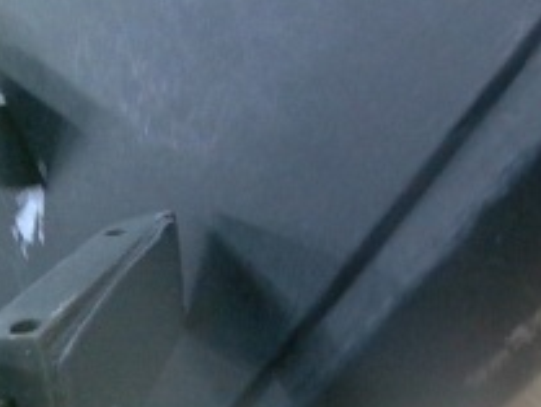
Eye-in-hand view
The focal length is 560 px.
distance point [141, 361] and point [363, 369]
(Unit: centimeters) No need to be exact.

4

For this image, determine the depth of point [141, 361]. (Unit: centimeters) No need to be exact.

9

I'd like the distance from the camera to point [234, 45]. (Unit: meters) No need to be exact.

0.09

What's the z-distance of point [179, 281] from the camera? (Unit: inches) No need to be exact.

4

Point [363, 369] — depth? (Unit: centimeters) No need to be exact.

8

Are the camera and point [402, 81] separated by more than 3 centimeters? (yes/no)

yes

